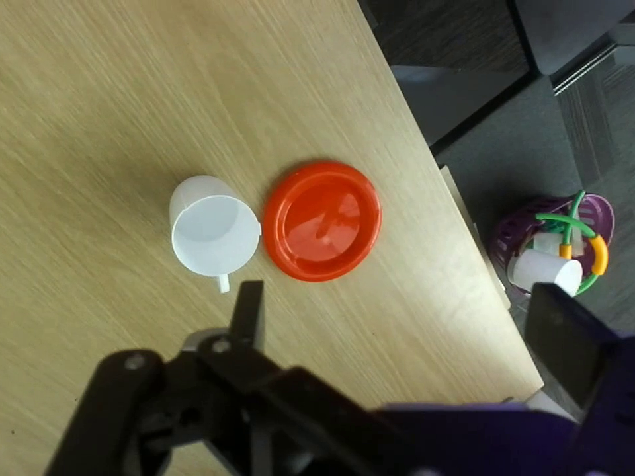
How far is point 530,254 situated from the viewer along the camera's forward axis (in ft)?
2.59

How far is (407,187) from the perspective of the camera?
546mm

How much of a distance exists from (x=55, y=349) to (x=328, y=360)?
30.0 centimetres

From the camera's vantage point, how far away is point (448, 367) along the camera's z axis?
0.67 meters

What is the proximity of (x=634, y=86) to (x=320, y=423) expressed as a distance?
1.98 meters

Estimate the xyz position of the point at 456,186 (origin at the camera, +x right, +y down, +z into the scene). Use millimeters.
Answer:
(233, -87, 818)

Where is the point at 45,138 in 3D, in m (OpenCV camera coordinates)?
(-0.229, -0.084, 0.404)

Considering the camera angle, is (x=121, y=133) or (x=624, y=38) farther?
(x=624, y=38)

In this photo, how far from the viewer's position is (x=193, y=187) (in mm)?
428

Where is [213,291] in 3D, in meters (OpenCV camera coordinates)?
(-0.109, 0.056, 0.508)

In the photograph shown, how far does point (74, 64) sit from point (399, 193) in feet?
1.11

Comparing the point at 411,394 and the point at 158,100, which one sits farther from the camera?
the point at 411,394

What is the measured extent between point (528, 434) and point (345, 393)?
21.95 inches

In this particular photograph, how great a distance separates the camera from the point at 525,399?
0.75 metres

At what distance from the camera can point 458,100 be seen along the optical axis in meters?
0.90

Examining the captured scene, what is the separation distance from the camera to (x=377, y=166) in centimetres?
52.3

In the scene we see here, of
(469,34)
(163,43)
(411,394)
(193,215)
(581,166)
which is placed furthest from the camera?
(581,166)

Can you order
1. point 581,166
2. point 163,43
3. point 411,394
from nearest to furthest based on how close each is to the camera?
point 163,43 → point 411,394 → point 581,166

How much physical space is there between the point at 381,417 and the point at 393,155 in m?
0.46

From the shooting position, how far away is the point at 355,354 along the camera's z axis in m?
0.60

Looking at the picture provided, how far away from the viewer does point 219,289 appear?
509mm

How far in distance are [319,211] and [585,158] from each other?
4.985 feet

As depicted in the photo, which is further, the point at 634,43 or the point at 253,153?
the point at 634,43
